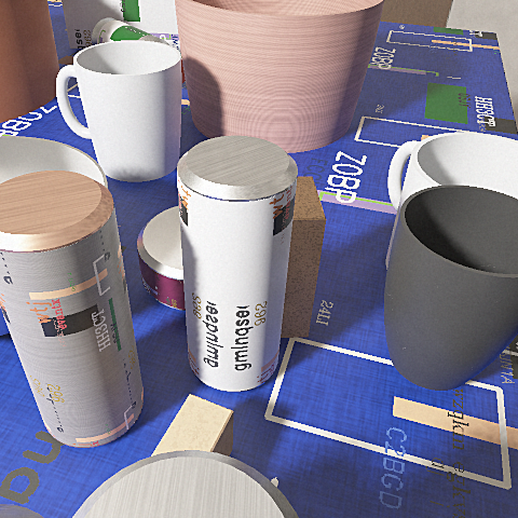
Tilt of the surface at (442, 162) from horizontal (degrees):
90
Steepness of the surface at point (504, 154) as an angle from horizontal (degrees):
90
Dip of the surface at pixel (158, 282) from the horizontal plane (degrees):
90
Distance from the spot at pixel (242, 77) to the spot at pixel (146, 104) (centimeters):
10
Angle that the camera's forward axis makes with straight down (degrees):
51
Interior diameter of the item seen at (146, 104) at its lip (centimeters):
8
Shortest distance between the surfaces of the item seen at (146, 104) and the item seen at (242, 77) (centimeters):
3
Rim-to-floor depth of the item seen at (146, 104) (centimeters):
9
